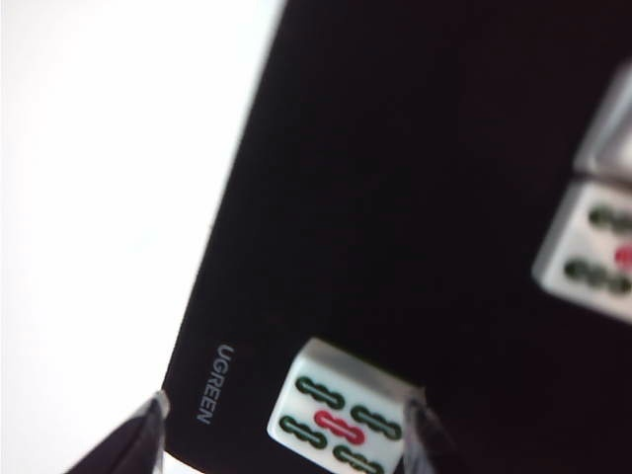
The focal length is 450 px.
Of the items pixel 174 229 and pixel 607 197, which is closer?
pixel 607 197

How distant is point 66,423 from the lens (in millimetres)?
211

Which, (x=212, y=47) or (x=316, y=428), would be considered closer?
(x=316, y=428)

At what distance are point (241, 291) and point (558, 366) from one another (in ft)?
0.37

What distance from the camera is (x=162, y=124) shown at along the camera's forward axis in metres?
0.18

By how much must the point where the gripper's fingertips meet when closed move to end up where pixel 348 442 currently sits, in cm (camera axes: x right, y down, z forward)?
(1.7, 2.8, 5.0)

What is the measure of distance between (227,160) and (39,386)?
14.6cm

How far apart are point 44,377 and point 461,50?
0.23 meters

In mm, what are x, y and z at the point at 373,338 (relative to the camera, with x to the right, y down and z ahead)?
(18, 36, 162)

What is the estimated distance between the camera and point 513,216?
14.4 cm

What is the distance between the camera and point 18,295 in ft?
0.69

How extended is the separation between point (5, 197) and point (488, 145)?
208 mm

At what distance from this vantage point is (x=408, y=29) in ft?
0.48

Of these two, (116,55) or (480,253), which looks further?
(116,55)

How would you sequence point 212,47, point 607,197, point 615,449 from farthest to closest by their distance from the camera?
point 212,47 → point 615,449 → point 607,197

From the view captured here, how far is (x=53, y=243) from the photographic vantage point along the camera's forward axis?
201 millimetres

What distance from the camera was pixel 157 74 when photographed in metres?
0.18

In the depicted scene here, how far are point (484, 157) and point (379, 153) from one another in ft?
0.11

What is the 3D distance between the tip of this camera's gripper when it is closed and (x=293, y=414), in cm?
5.9

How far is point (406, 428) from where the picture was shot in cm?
13.7

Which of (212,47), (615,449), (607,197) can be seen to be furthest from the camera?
(212,47)

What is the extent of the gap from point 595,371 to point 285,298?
106mm

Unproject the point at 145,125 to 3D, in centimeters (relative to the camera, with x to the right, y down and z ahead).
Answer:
(-7.2, -4.5, 18.1)

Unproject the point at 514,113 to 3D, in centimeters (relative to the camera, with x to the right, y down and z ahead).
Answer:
(6.0, -3.9, 14.1)

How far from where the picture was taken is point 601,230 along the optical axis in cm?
12.0

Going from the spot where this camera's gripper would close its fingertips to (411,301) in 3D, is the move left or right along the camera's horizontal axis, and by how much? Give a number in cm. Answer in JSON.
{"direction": "right", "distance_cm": 4.0}

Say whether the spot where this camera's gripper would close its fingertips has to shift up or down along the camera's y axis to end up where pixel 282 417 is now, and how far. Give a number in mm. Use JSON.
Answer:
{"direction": "down", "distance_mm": 22}
